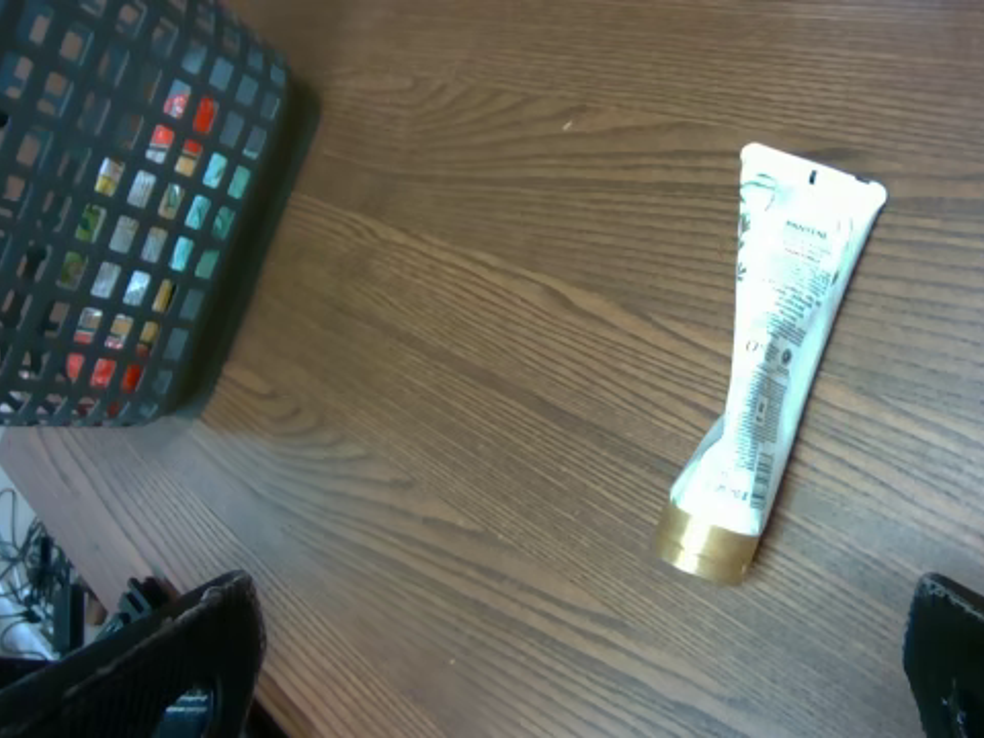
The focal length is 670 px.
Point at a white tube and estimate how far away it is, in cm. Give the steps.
Location: (812, 206)
Edge pixels: (682, 569), (817, 165)
Size in pixels = sqrt((817 - 682)^2 + (569 - 165)^2) = 426 px
Physical size ≈ 20.4 cm
Depth = focal length * physical size / size in pixels = 670 * 20.4 / 426 = 32.1 cm
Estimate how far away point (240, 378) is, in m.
0.58
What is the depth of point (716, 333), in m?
0.37
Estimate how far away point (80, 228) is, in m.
0.47
